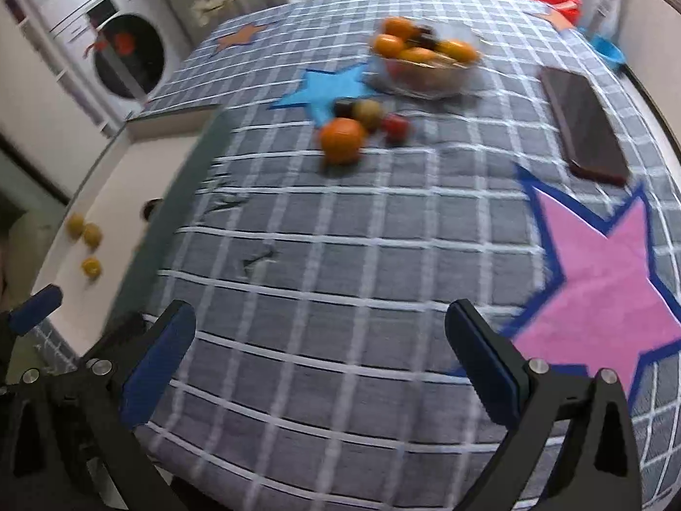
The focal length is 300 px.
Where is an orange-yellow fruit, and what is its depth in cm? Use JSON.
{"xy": [341, 139], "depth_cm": 22.4}
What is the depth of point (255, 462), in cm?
13.7
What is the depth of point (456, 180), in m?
0.208
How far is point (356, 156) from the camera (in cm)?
23.3
